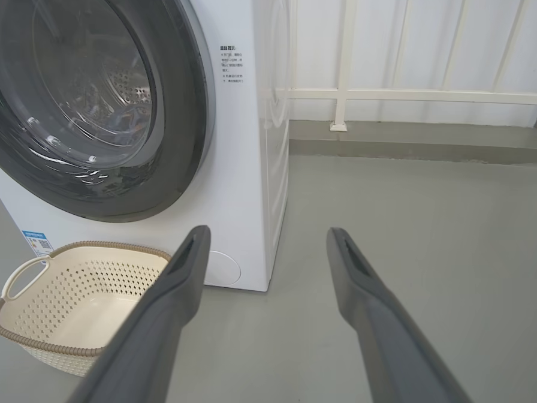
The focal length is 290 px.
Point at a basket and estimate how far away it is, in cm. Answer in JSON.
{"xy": [60, 318], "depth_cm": 58.3}
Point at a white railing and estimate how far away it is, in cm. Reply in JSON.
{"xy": [343, 93], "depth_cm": 112.2}
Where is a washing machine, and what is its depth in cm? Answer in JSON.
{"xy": [108, 71], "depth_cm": 44.5}
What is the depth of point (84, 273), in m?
0.619
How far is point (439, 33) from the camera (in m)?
1.035
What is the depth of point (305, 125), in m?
1.262
